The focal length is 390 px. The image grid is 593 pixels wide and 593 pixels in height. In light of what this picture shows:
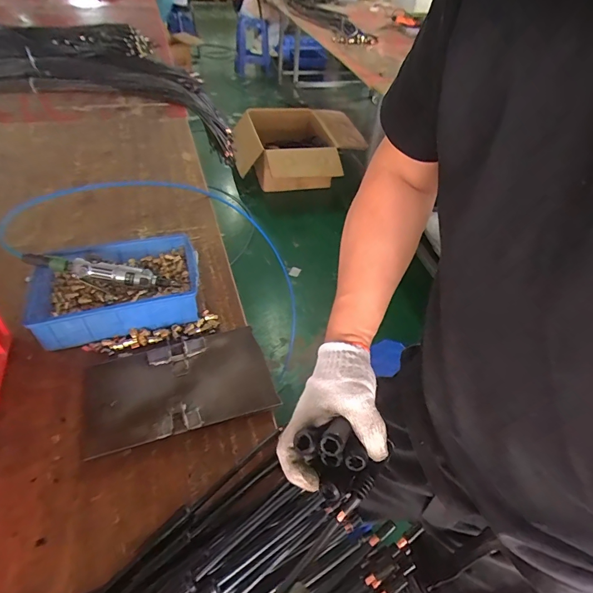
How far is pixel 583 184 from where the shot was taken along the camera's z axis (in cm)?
20.6

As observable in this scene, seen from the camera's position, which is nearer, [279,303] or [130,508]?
[130,508]

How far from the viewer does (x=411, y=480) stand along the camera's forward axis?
507mm

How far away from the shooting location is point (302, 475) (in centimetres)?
35.8

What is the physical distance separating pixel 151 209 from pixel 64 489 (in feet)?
2.383

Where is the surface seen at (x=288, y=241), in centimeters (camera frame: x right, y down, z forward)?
(-4.6, -31.8, 222.9)

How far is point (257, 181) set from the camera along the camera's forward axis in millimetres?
2576

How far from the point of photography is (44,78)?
6.250ft

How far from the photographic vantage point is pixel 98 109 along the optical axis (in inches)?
64.84

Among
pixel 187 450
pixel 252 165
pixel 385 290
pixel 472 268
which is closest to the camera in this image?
pixel 472 268

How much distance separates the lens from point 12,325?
775 mm

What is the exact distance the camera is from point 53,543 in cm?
50.6

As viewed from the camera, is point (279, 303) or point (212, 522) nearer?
point (212, 522)

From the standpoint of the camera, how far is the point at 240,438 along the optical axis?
61.1cm

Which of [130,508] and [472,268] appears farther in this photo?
[130,508]

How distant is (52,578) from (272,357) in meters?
1.199

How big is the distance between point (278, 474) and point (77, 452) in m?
0.304

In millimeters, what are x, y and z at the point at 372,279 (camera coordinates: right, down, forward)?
(87, -19, 445)

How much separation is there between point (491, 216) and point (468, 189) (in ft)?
0.097

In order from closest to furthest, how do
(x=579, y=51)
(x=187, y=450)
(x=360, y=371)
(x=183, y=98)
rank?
1. (x=579, y=51)
2. (x=360, y=371)
3. (x=187, y=450)
4. (x=183, y=98)

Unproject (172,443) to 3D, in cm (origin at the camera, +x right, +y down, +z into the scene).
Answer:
(-19.1, 22.6, 59.6)

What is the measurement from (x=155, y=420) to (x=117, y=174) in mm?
989

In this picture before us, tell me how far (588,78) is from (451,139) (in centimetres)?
9.4
